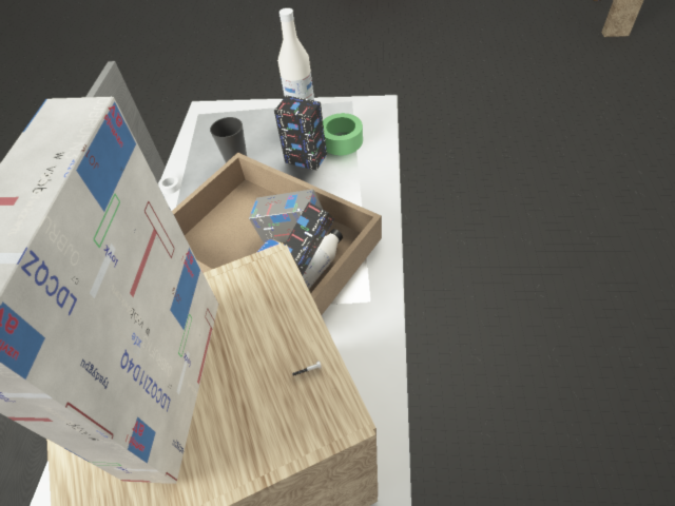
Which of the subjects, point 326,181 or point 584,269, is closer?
point 326,181

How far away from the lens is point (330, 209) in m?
1.06

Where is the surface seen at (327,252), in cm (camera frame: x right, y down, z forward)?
(-2.0, -0.1, 97.1)

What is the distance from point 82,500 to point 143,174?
0.32 m

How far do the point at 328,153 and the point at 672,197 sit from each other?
1591mm

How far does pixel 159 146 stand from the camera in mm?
2436

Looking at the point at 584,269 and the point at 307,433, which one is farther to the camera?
the point at 584,269

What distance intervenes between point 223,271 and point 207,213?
1.804ft

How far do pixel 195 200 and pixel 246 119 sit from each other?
0.38 meters

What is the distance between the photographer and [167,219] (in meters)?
0.44

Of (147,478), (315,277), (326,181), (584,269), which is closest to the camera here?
(147,478)

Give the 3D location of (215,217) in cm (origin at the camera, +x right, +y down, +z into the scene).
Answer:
(-28.5, -8.3, 112.0)

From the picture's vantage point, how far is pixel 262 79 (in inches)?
107.91

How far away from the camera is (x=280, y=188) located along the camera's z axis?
112.5 centimetres

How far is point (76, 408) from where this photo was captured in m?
0.31

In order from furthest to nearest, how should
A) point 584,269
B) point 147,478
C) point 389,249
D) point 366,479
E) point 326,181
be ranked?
point 584,269 → point 326,181 → point 389,249 → point 366,479 → point 147,478

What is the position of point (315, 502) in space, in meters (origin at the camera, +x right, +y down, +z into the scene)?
(-0.026, 0.299, 0.574)

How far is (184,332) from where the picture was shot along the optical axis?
1.575ft

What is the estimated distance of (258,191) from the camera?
1164mm

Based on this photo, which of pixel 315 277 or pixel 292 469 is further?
pixel 315 277

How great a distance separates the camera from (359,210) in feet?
3.29

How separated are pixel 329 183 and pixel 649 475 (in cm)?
122.0
